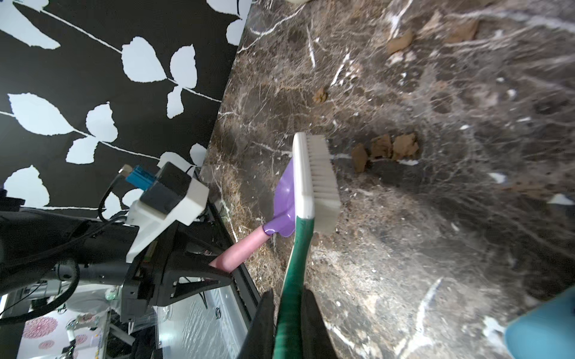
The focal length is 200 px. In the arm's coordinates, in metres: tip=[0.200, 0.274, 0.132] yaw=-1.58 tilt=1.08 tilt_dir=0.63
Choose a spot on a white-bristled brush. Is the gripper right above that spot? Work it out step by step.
White-bristled brush: at (316, 180)
Where the gripper would land: (393, 281)
Error right in the image ≈ -0.004 m
Error up in the image ≈ 0.064 m
Image right, in the arm's axes = (cos(yaw), sin(yaw)) = (cos(-1.58), sin(-1.58)) = (-0.009, -1.000)
Image up, in the arm's axes = (-sin(yaw), cos(yaw)) = (1.000, -0.009)
Move = error right × image right + error up × image up = -0.004 × (-0.009, -1.000) + 0.064 × (1.000, -0.009) = (0.064, 0.003) m
Goal = tip + move = (0.200, 0.274) + (0.064, 0.003) = (0.264, 0.277) m
Length of the move = √(0.064² + 0.003²) = 0.064 m
Lined up (within 0.02 m)? 0.064 ≥ 0.02, so no
